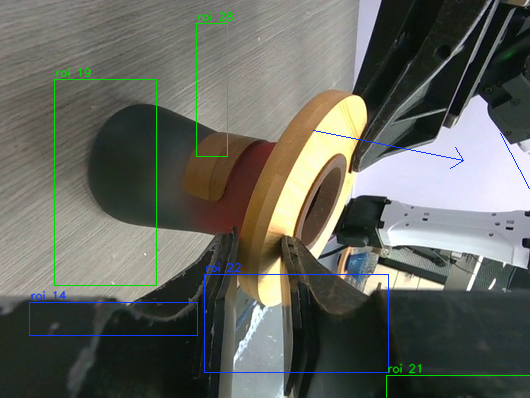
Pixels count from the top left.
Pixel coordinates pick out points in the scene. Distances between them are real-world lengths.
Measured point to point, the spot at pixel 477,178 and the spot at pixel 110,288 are seven hundred eighty-two millimetres apart.
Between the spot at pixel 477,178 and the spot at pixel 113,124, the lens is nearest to the spot at pixel 113,124.
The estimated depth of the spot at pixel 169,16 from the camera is two hundred forty millimetres.
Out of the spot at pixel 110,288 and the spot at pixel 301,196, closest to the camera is the spot at pixel 301,196.
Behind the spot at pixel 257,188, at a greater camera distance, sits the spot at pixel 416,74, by fifty-seven millimetres.
